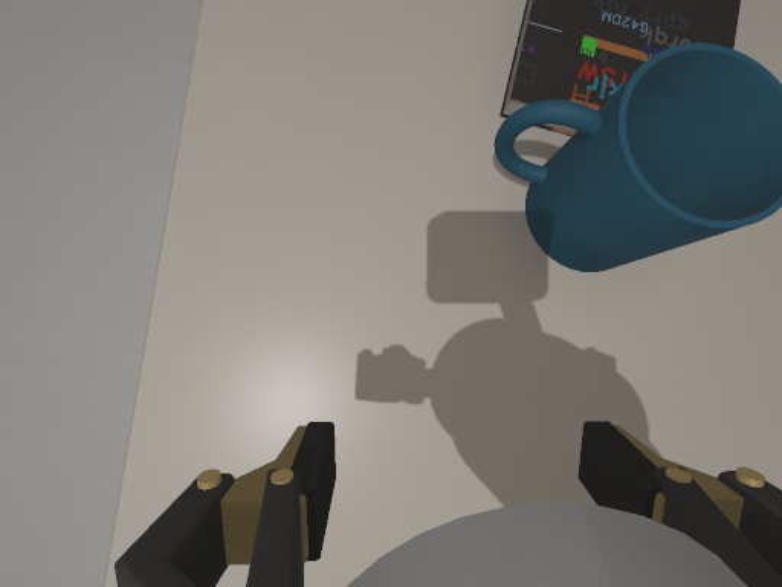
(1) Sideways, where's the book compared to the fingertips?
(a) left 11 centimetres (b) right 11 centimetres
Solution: (b)
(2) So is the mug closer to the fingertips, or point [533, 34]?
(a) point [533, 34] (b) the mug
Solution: (b)
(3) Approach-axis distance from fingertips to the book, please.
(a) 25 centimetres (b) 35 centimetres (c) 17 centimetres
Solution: (c)
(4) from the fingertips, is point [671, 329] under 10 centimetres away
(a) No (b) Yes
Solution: (a)
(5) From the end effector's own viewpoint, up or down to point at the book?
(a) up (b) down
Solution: (a)
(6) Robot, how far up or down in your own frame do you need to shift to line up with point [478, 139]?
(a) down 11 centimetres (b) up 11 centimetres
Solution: (b)
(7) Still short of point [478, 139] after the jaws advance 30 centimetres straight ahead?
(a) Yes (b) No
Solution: (b)
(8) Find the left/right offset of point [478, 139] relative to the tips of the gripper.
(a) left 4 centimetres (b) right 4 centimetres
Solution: (b)
